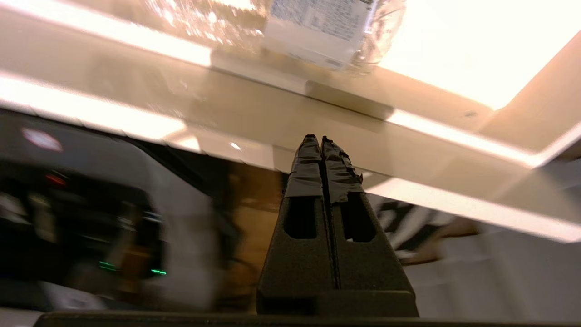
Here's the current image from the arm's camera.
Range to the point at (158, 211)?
46.4 centimeters
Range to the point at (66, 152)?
38.3 centimeters
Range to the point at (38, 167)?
40.4 centimeters
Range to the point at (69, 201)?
44.8 centimeters
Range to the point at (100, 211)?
46.2 centimeters
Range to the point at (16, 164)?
40.1 centimeters
